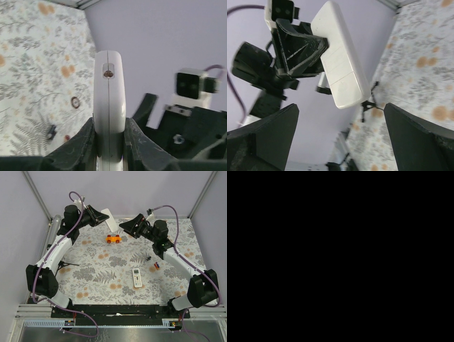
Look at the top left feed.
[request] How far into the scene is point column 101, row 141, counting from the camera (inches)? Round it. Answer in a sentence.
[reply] The estimated depth of point column 101, row 141 from the camera is 5in.
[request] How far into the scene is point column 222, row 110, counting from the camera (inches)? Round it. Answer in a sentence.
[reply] The estimated depth of point column 222, row 110 from the camera is 29in.
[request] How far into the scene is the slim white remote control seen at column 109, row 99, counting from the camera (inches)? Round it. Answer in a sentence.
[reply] The estimated depth of the slim white remote control seen at column 109, row 99 from the camera is 4in.
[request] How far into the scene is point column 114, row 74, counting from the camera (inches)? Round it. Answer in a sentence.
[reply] The estimated depth of point column 114, row 74 from the camera is 5in.
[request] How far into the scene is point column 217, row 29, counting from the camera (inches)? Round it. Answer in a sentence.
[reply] The estimated depth of point column 217, row 29 from the camera is 28in.
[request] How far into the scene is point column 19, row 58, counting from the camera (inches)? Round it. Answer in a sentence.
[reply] The estimated depth of point column 19, row 58 from the camera is 20in.
